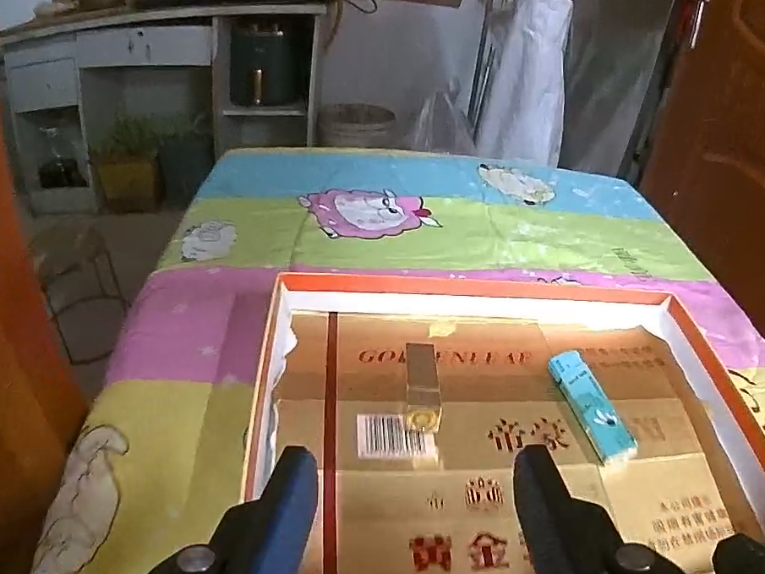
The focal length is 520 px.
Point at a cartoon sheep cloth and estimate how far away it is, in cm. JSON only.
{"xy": [366, 215], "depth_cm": 48.1}
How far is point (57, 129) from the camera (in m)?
1.477
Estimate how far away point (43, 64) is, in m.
1.249
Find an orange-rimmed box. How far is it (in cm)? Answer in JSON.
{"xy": [418, 543], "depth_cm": 23.1}
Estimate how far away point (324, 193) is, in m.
0.508
